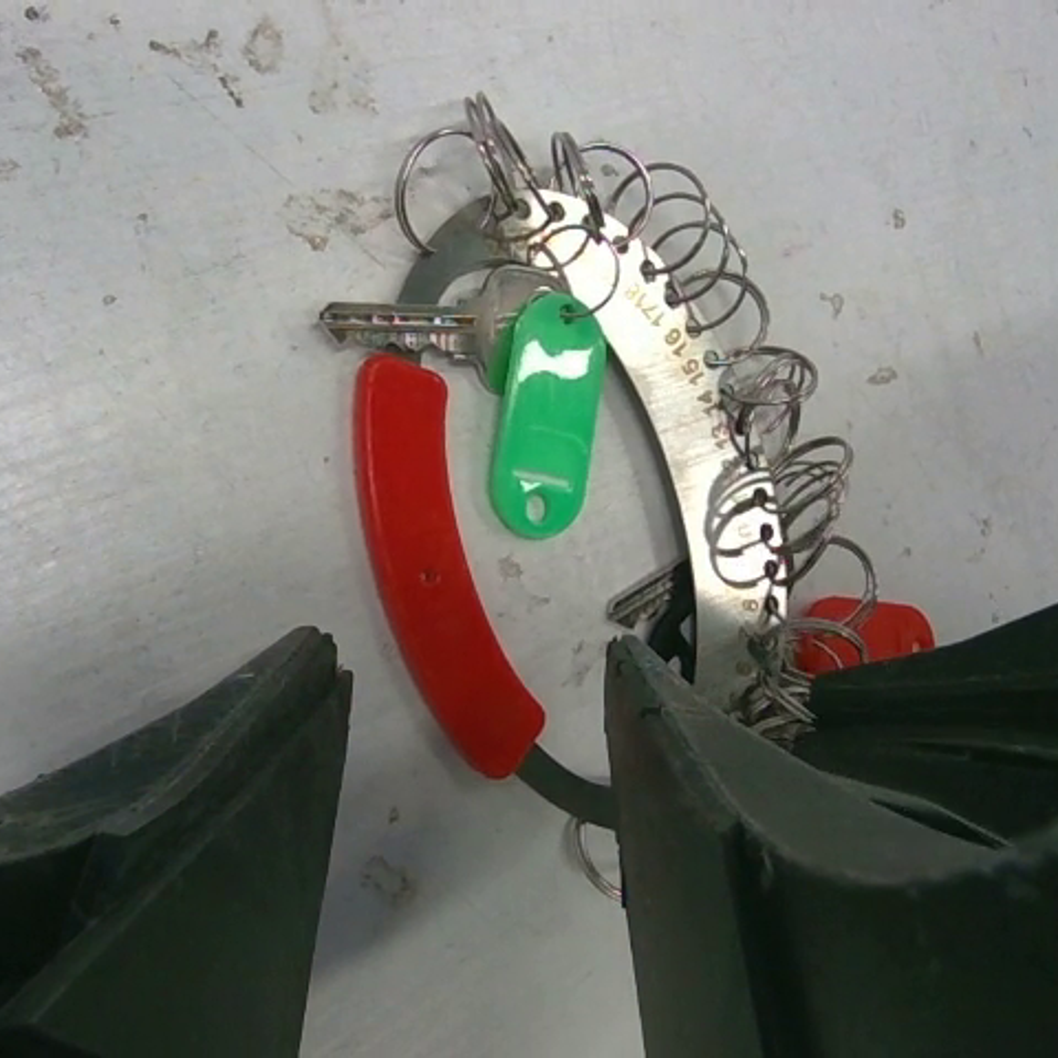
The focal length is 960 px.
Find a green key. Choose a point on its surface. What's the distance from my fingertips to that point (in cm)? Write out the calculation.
Where the fingertips would meet: pixel (468, 649), depth ≈ 14.9 cm
Green key: pixel (543, 435), depth ≈ 18.9 cm
Forward = object depth − fingertip depth = 18.9 − 14.9 = 4.0 cm
Right of the fingertips ≈ 1.3 cm
Down from the fingertips ≈ -3.8 cm
Distance = √(forward² + right² + down²) = √(4.0² + 1.3² + (-3.8)²) = 5.7 cm
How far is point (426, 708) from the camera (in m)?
0.179
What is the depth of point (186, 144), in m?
0.165
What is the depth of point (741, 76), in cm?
23.0
